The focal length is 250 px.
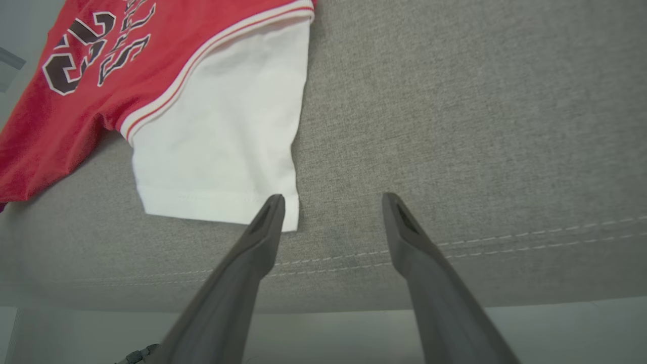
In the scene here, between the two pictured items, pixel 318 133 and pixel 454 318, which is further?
pixel 318 133

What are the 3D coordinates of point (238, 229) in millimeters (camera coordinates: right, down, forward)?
(-48, 28, 144)

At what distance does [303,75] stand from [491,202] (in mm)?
112

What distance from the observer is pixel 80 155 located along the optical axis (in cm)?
19.9

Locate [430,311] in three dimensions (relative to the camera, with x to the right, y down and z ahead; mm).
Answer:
(29, 35, 66)

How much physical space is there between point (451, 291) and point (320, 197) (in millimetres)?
76

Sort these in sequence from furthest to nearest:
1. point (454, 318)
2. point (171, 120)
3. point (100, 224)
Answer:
point (100, 224) → point (171, 120) → point (454, 318)

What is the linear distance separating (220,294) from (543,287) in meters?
0.131

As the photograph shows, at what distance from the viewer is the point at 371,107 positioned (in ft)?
0.408

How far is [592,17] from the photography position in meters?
0.097

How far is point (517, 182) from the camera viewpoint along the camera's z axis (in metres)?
0.101

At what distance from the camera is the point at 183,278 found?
0.530ft

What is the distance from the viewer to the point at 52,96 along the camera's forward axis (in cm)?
23.6

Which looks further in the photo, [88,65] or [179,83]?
[88,65]

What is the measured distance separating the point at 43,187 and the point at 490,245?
364mm

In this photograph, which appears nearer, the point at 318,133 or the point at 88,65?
the point at 318,133

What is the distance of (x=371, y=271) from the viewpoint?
0.126 metres

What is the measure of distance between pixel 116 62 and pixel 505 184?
0.940 ft

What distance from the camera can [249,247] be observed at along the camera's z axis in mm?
74

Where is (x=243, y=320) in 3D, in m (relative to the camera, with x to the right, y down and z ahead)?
(-0.021, 0.038, 0.067)

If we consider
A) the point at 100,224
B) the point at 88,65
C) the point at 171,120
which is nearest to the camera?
the point at 171,120

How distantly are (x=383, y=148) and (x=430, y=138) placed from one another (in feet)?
0.071

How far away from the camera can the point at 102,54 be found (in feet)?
0.719
